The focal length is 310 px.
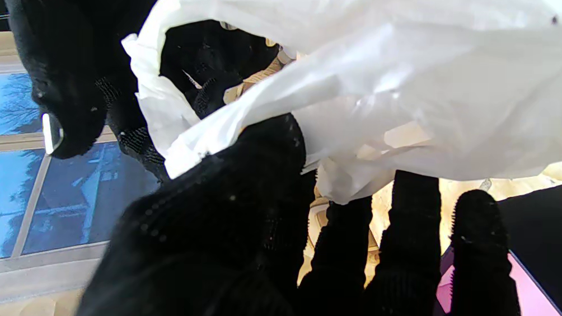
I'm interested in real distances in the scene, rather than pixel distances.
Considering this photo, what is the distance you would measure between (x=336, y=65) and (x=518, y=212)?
0.525 feet

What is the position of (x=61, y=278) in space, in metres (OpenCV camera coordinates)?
(-0.307, 0.170, 0.450)

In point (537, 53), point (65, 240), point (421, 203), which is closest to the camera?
point (537, 53)

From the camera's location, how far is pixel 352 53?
93 millimetres

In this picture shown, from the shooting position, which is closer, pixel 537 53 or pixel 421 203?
pixel 537 53

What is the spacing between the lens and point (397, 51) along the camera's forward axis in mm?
90

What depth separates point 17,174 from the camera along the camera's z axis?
0.598 meters

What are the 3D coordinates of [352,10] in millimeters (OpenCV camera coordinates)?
(23, -47, 98)

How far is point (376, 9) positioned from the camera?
3.81 inches

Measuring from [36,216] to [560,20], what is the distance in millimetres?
666

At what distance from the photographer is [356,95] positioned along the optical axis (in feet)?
0.319

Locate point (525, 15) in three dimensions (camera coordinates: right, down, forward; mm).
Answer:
(74, -43, 86)

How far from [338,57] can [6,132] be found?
0.854 metres

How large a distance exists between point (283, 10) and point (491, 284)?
0.375 ft

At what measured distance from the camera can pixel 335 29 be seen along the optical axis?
0.330 feet

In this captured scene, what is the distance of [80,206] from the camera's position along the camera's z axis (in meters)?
0.545

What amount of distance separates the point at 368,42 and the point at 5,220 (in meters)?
0.649

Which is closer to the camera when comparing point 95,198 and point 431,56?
point 431,56

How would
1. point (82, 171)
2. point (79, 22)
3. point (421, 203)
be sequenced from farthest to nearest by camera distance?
point (82, 171) > point (79, 22) > point (421, 203)

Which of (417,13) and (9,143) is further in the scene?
(9,143)

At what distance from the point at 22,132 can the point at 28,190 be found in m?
0.202

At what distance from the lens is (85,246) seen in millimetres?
487

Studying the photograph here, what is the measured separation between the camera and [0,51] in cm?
92.4
